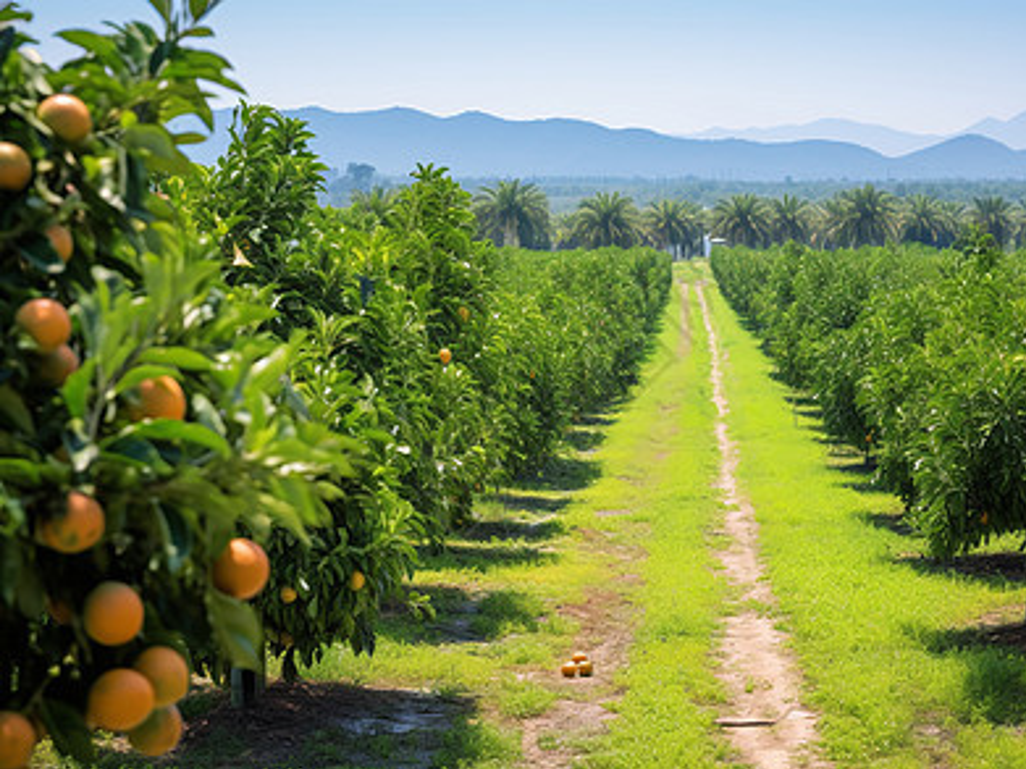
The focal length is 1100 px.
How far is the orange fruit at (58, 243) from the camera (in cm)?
300.2
